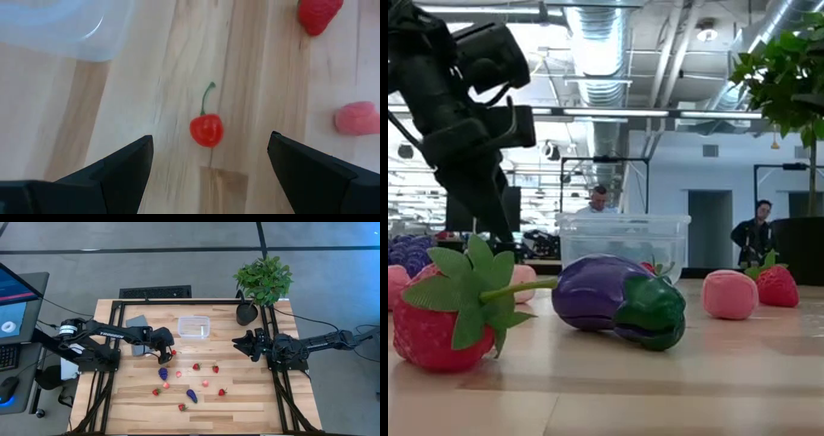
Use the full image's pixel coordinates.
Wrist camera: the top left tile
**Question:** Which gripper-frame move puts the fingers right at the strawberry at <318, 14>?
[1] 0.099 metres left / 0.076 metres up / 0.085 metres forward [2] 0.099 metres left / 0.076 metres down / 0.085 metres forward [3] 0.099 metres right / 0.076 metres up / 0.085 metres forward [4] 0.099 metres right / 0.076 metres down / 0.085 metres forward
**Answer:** 3

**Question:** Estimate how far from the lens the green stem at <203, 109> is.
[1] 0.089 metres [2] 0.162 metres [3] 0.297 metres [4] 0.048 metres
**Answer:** 2

